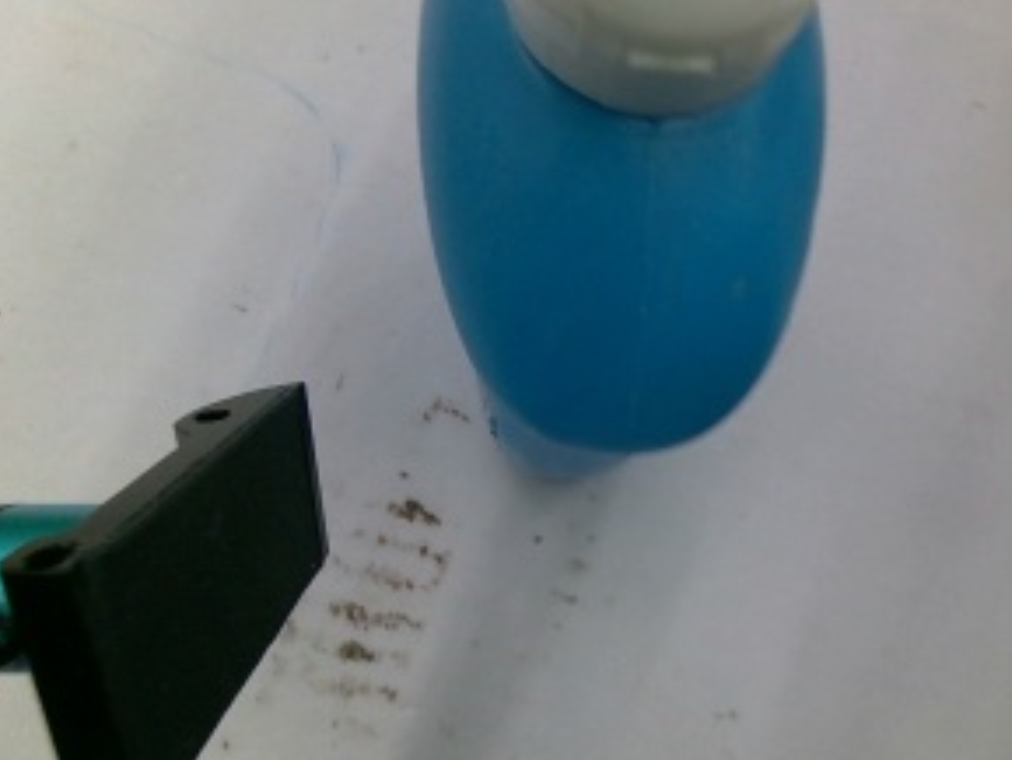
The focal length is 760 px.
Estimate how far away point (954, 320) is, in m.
0.27
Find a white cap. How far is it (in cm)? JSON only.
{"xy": [660, 43], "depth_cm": 6.8}
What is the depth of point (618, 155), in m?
0.08
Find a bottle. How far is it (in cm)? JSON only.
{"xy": [621, 89], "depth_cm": 7.5}
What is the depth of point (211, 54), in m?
0.25
